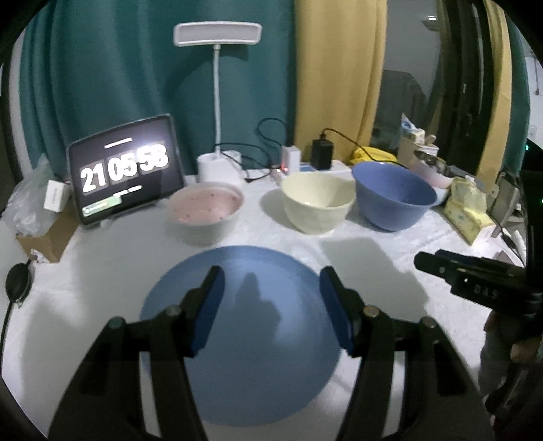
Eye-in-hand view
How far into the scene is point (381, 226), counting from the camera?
around 31.4 cm
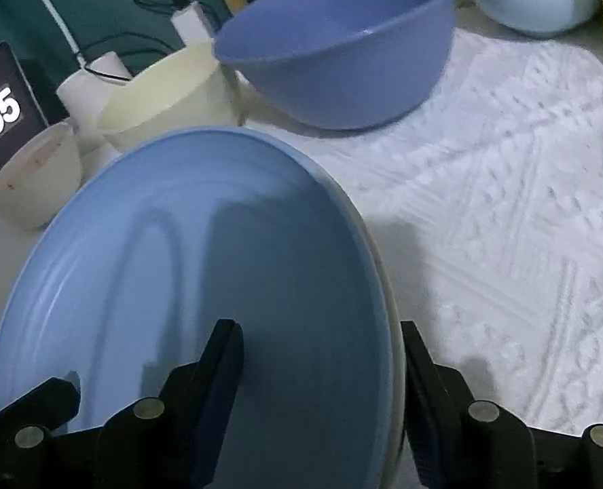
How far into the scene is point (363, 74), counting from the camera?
around 19.7 cm
